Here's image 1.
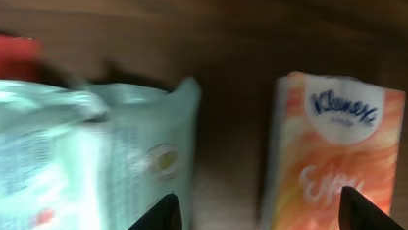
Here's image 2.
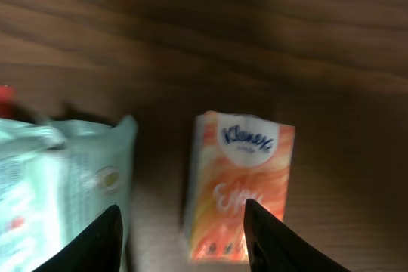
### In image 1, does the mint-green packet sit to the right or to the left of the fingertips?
left

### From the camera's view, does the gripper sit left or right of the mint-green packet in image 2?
right

